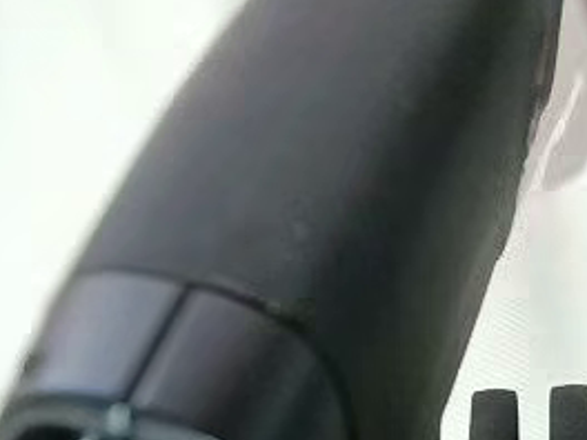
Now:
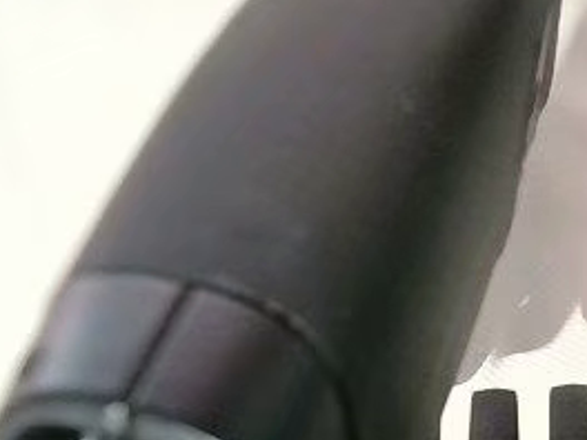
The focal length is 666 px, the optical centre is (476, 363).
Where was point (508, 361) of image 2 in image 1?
hidden
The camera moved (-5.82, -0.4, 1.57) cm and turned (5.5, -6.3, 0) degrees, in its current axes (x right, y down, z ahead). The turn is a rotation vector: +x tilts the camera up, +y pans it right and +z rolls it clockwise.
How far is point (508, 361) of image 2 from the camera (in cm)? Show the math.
Same point in image 1: hidden, so can't triangulate
Depth ≈ 23.1 cm
